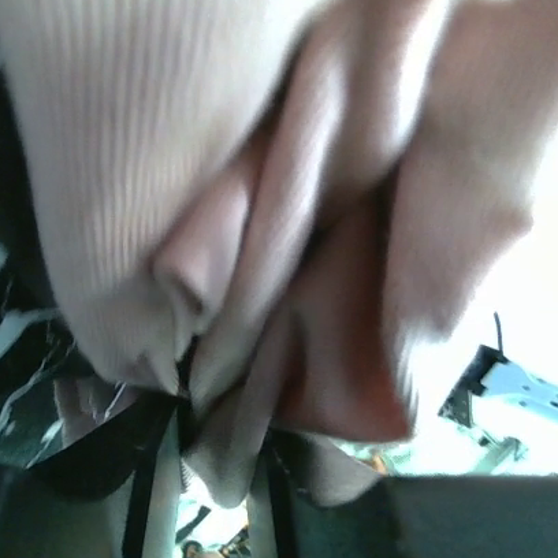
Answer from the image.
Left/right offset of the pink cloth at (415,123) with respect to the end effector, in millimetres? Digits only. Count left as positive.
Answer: -24
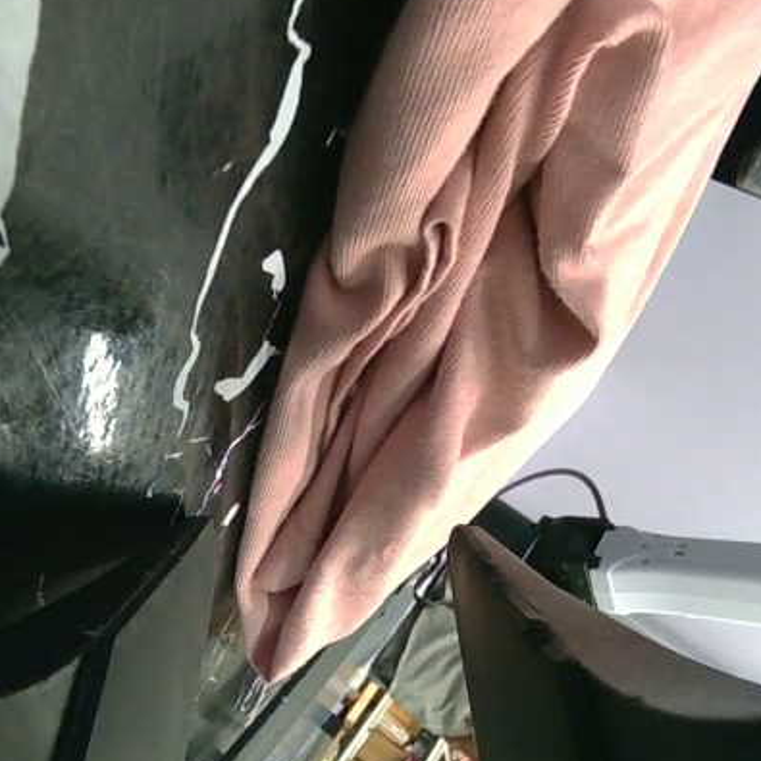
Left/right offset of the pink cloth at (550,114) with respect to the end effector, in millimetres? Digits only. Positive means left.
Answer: -32
